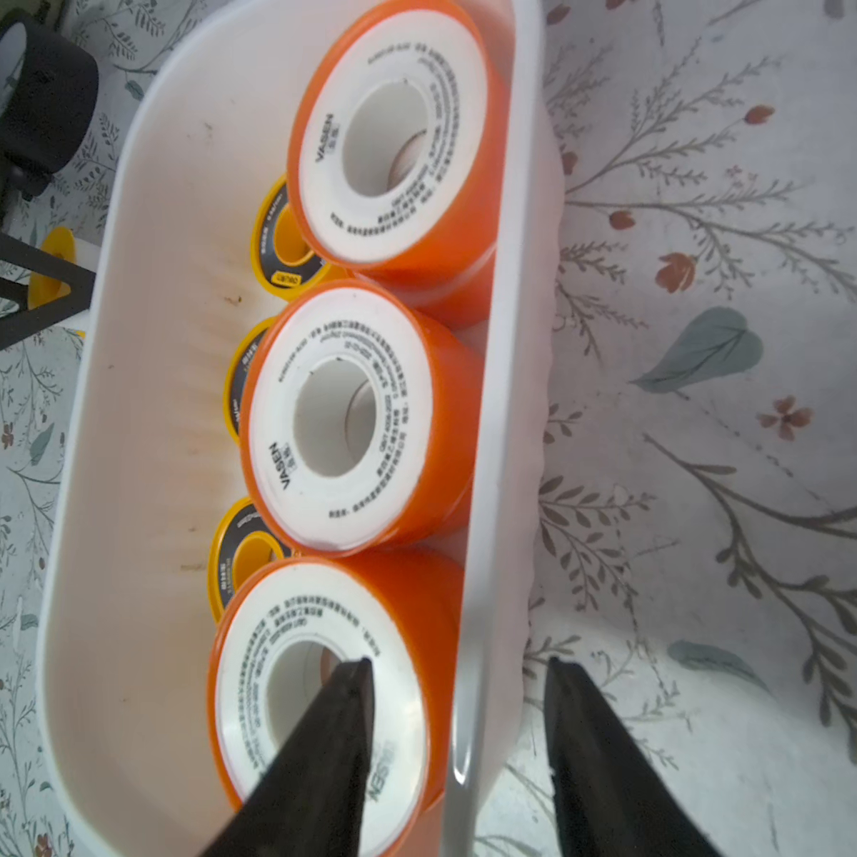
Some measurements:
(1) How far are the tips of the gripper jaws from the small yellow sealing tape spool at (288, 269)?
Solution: about 16.5 cm
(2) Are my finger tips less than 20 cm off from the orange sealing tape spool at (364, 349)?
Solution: yes
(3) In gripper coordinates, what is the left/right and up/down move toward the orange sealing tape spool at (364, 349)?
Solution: left 2.6 cm and up 4.5 cm
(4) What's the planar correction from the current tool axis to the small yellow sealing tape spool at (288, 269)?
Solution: left 7.1 cm and up 5.1 cm
